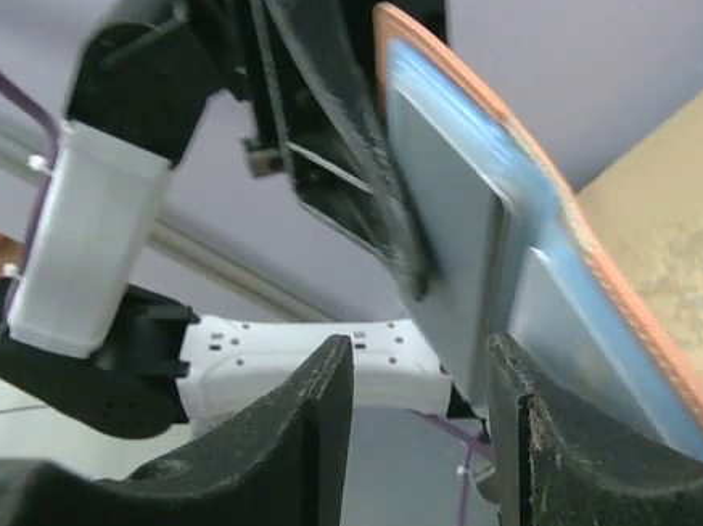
> Depth reading at the spot at [285, 462]?
Roughly 7.9 cm.
> How do the spot at [589, 488] and the spot at [124, 460] compare, which is closer to the camera?
The spot at [589, 488].
> Is the distance from the camera to the spot at [135, 192] smaller than the distance from the camera to the spot at [419, 0]? Return a boolean.
False
> For my depth test, please say which of the spot at [300, 45] and the spot at [106, 126] is the farther object.
The spot at [106, 126].
> In the actual world, the spot at [135, 192] is how far from the spot at [419, 0]?
Roughly 21.8 cm.
